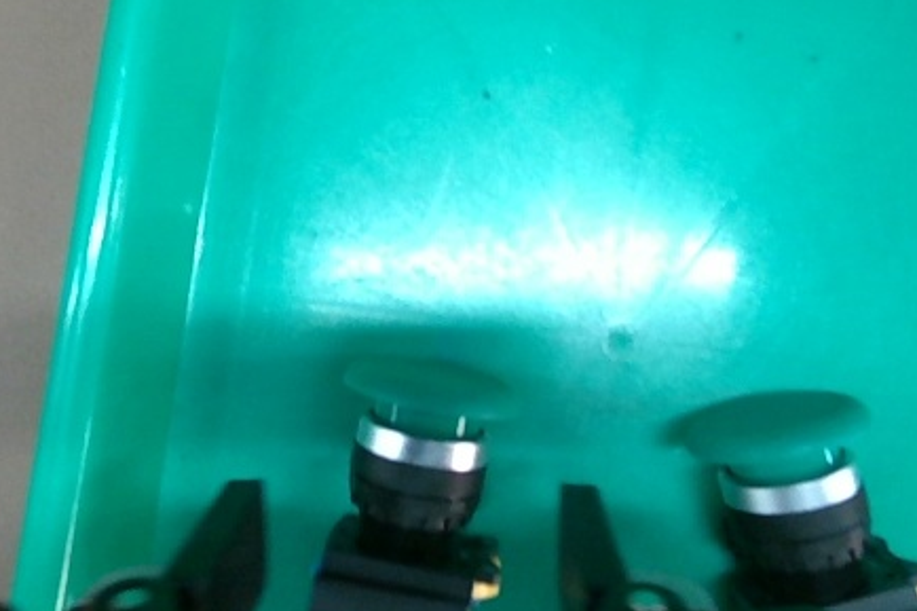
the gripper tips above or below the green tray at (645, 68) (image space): Below
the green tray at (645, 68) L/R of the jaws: Right
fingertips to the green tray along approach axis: 2 inches
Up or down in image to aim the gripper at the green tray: Up
